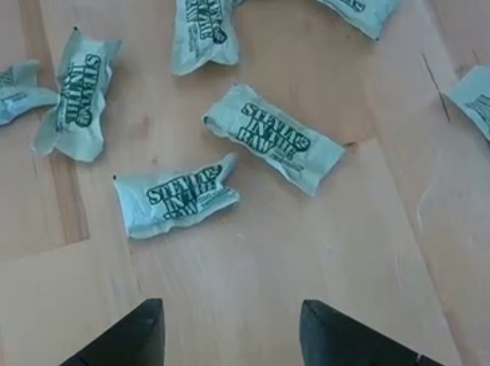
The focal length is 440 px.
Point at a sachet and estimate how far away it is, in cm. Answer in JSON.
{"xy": [176, 199], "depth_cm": 17.3}
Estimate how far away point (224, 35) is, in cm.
19.1
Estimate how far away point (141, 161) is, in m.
0.187
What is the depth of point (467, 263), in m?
0.177
